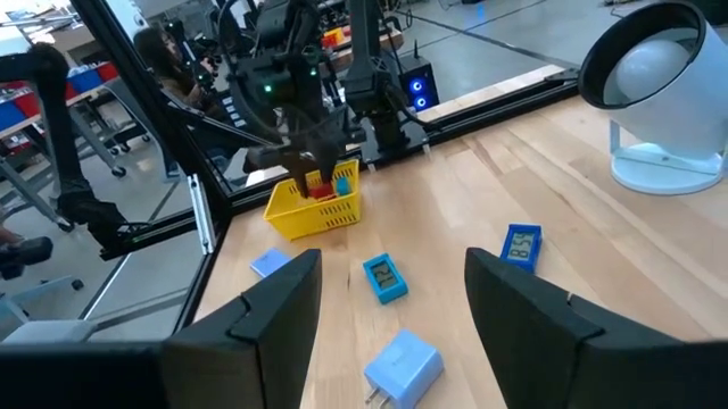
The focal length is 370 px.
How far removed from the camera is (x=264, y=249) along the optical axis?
0.599 m

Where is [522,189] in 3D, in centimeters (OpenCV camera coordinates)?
(21.8, -1.9, 50.3)

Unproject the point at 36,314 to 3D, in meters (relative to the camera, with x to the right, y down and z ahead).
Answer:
(-2.155, 0.737, 2.415)

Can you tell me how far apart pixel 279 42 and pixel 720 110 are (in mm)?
470

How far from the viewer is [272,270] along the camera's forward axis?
0.497m

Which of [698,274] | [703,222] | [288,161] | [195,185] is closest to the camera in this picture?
[698,274]

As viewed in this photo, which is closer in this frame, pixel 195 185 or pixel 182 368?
pixel 182 368

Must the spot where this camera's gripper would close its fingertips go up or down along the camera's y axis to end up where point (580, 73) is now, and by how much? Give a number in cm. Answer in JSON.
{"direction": "up", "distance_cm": 16.3}

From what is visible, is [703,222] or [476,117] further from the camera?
[476,117]

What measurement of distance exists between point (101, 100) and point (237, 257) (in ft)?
16.944

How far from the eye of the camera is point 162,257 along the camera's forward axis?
8.198ft

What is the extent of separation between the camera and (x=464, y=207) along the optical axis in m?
0.513

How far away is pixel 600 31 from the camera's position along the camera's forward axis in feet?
10.345

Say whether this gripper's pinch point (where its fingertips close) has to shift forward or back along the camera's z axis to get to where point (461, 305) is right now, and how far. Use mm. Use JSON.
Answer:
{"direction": "forward", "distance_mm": 272}

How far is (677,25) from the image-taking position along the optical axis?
35.8 cm

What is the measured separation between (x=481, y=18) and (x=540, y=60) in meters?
2.102

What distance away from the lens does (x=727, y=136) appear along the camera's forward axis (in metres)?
0.372

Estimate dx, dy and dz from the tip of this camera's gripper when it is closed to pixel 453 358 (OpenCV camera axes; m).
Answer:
(0.072, 0.124, 0.227)

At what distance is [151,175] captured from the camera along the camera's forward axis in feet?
12.613

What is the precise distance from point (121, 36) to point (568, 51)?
3.351m

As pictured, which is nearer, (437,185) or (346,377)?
(346,377)

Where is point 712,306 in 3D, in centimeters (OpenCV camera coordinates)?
(28.5, 8.5, 29.9)

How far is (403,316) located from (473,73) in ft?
10.939

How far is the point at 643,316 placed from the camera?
31.0 centimetres

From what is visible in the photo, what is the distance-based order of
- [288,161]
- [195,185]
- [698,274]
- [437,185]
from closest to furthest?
[698,274], [288,161], [437,185], [195,185]

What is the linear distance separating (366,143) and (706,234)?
0.527m

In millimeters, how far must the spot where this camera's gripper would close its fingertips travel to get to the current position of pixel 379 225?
437
